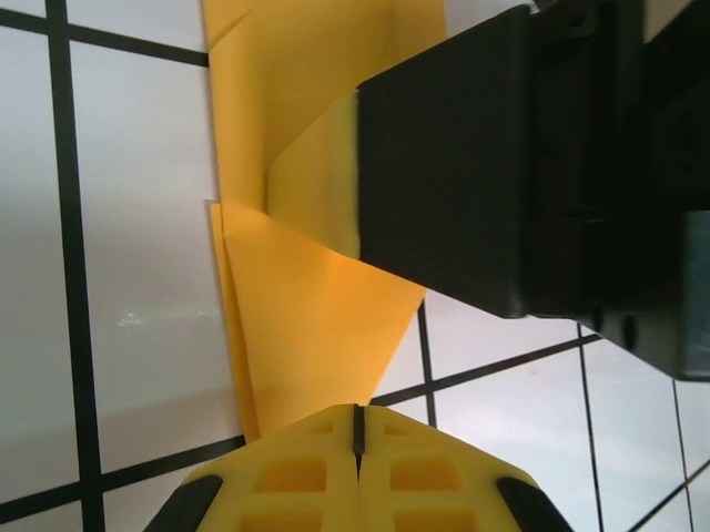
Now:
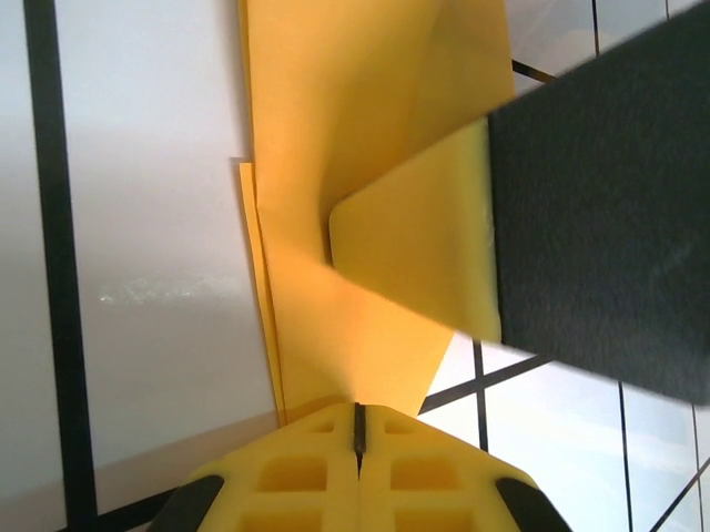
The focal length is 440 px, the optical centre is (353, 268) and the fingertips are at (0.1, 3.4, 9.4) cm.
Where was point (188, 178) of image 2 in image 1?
[170, 223]
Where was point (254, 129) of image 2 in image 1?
[220, 176]
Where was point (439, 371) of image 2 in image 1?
[386, 374]
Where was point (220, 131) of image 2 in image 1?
[195, 185]
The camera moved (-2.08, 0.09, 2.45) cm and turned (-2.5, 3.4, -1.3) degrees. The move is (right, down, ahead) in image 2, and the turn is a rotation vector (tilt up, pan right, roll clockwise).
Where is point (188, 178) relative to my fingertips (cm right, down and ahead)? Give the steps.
In image 1: (170, 223)
Lens distortion: small
Without the rotation = (170, 223) rotated by (2.5, -3.4, 1.3) degrees = (139, 197)
Disparity in x = 139 - 188 = -49 px
Pixels from centre = 139 - 353 = -214 px
Depth = (focal length * move right - pixels from centre * move ahead) / disparity = (440 * (-2.08) - (-214) * 2.45) / (-49) = (-915.2 - (-524.3)) / (-49) = -390.9 / (-49) = 8.0 cm
Right of the camera = (x - centre x) * depth / focal length = (188 - 353) * 8.0 / 440 = -3.0 cm
Down from the camera = (y - centre y) * depth / focal length = (178 - 268) * 8.0 / 440 = -1.6 cm
Offset = (right, down, depth) - fingertips = (-3.0, -1.6, 8.0) - (0.1, 3.4, 9.4) = (-3.1, -5.0, -1.4) cm
Between the fingers? no
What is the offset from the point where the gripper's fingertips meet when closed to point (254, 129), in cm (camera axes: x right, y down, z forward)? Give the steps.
In image 1: (220, 176)
Lens distortion: small
Without the rotation = (220, 176) rotated by (2.5, -3.4, 1.3) degrees = (192, 150)
Disparity in x = 192 - 254 = -62 px
Pixels from centre = 192 - 353 = -161 px
Depth = (focal length * move right - pixels from centre * move ahead) / disparity = (440 * (-2.08) - (-161) * 2.45) / (-62) = (-915.2 - (-394.45)) / (-62) = -520.75 / (-62) = 8.4 cm
Right of the camera = (x - centre x) * depth / focal length = (254 - 353) * 8.4 / 440 = -1.9 cm
Down from the camera = (y - centre y) * depth / focal length = (129 - 268) * 8.4 / 440 = -2.7 cm
Offset = (right, down, depth) - fingertips = (-1.9, -2.7, 8.4) - (0.1, 3.4, 9.4) = (-2.0, -6.1, -1.0) cm
Between the fingers? no
